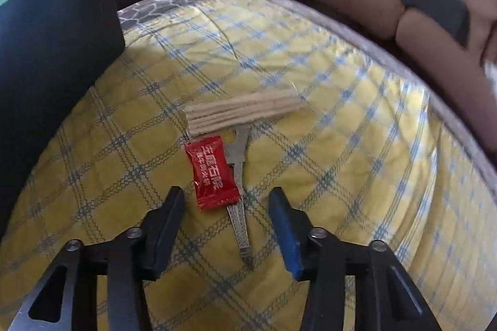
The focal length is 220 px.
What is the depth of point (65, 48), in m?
0.13
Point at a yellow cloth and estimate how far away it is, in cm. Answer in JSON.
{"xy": [370, 164], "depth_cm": 14.0}
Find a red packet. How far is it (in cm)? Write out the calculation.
Location: (214, 183)
Edges: (193, 176), (229, 168)
Span in pixels = √((229 − 193)² + (176 − 168)²) = 37 px
True span ≈ 2.3 cm
Distance from the camera = focal length × true span / span in pixels = 220 × 2.3 / 37 = 13.7 cm
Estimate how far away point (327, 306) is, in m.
0.04
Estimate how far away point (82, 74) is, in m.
0.16
